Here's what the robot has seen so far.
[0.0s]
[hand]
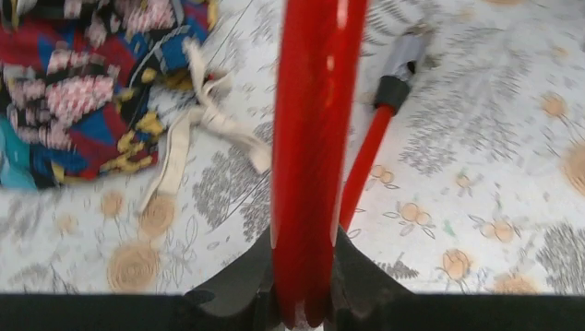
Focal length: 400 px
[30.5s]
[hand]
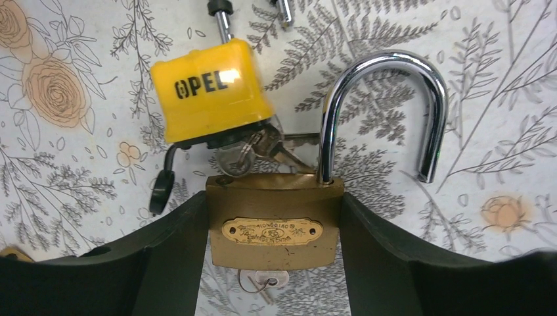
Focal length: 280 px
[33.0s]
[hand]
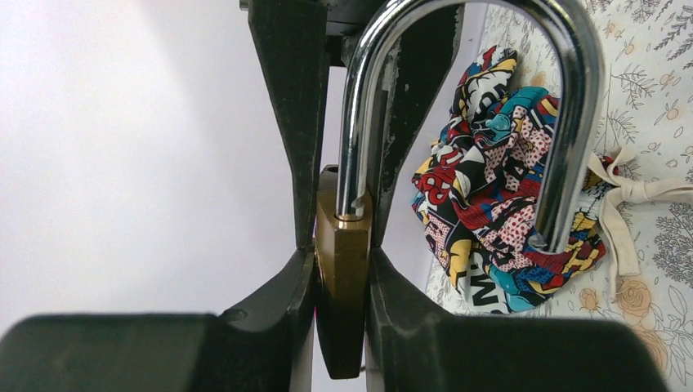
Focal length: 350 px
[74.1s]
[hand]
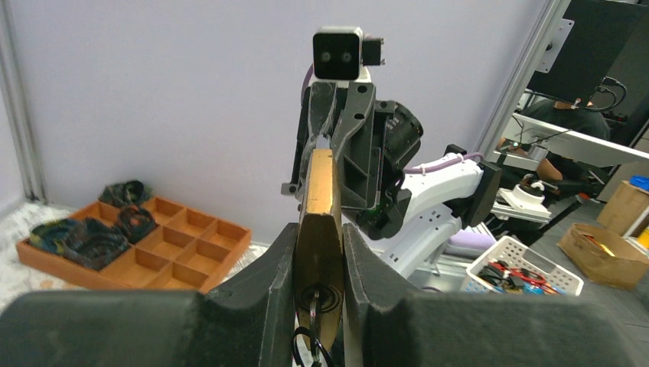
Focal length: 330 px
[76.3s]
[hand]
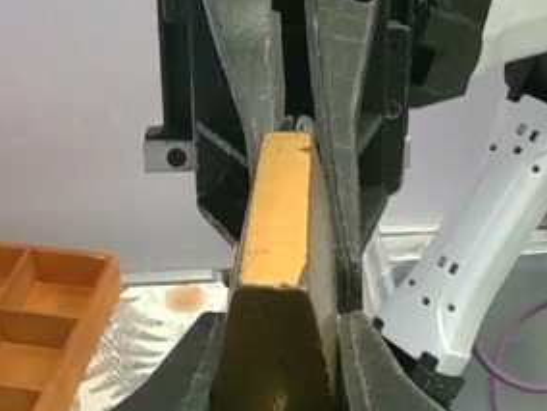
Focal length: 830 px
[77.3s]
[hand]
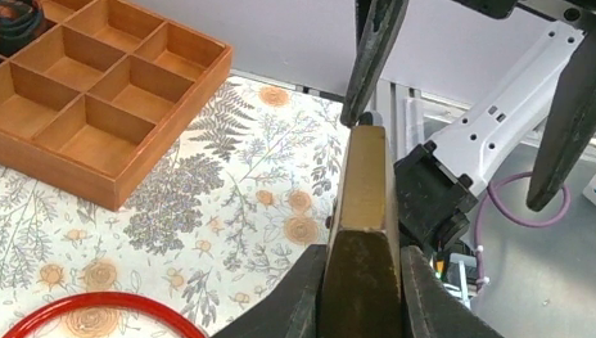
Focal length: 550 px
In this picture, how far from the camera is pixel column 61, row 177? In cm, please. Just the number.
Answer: 56.5
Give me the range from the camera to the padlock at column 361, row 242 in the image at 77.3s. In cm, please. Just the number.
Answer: 9.9
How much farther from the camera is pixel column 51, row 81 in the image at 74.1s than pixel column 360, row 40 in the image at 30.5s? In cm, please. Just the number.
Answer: 56.5
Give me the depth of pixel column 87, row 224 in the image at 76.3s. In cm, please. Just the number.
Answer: 88.4
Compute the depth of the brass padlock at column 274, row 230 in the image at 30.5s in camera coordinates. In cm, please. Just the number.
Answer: 13.9
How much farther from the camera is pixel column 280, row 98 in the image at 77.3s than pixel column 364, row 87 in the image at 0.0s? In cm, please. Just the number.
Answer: 43.8
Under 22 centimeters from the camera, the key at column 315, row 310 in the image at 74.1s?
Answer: yep
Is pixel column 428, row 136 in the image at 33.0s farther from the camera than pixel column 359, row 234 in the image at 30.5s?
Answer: yep
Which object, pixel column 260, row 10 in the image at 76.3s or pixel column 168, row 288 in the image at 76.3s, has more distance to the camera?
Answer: pixel column 168, row 288 in the image at 76.3s
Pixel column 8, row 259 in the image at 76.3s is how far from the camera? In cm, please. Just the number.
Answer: 82.2
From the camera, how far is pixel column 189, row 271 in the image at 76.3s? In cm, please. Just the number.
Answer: 92.4
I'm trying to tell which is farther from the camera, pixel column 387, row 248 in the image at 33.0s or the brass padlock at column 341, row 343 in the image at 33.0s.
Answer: pixel column 387, row 248 in the image at 33.0s
